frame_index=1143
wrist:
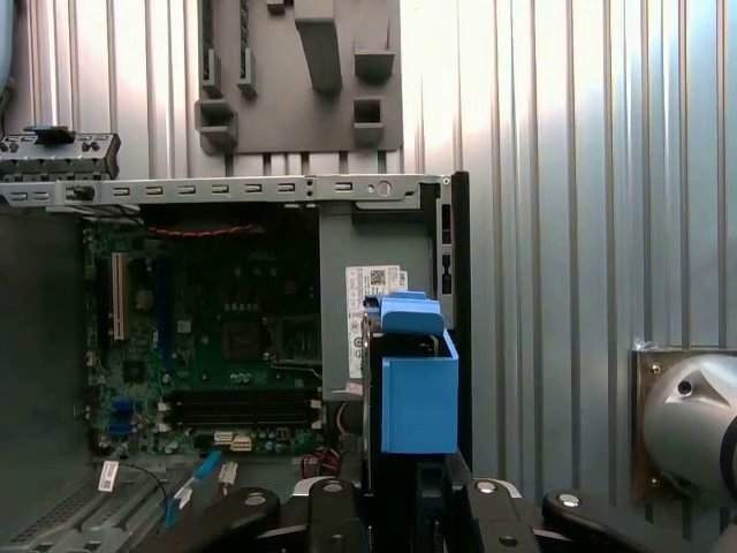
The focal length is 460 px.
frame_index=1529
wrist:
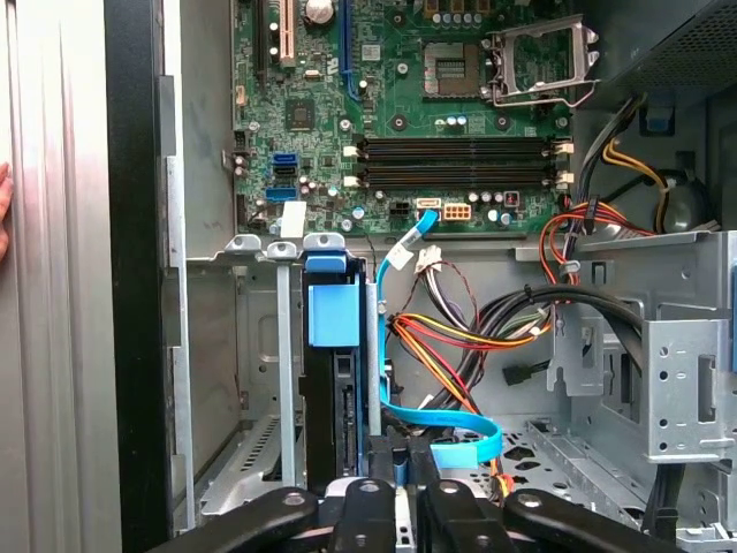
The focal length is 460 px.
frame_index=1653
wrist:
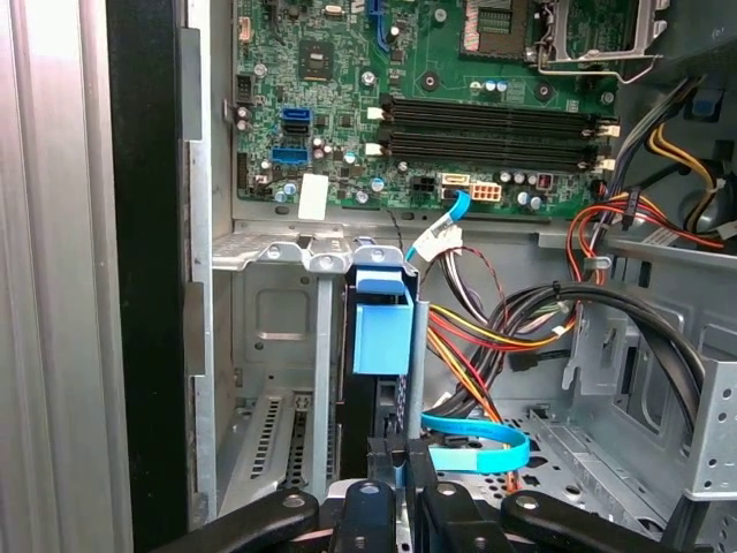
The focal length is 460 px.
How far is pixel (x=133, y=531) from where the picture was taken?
15.3cm

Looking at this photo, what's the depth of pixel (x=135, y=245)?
13.6cm

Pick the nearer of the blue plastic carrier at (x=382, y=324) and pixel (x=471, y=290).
The blue plastic carrier at (x=382, y=324)

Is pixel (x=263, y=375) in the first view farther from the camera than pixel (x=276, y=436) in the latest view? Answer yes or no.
Yes

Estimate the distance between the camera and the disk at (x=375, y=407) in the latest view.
17.6cm

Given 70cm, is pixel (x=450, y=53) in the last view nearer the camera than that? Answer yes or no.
Yes

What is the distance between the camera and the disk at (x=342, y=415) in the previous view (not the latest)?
19.8cm

